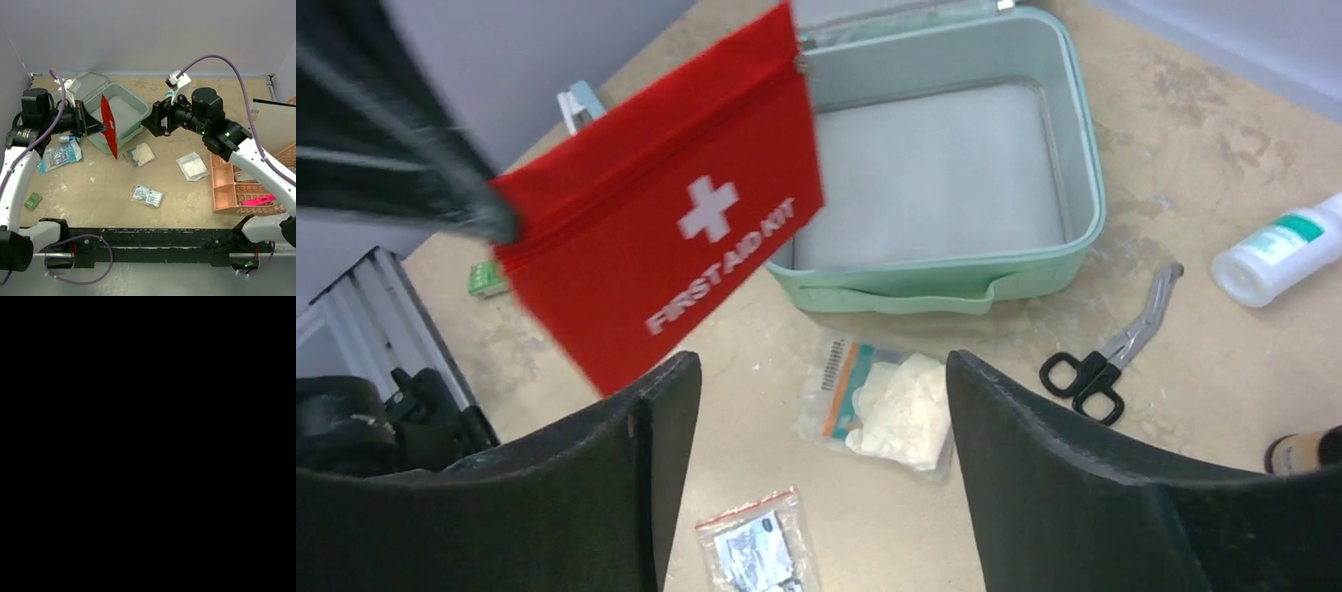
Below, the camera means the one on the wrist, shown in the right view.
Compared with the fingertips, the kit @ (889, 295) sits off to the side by 1.9 in right.
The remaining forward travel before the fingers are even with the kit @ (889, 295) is 7.1 in.
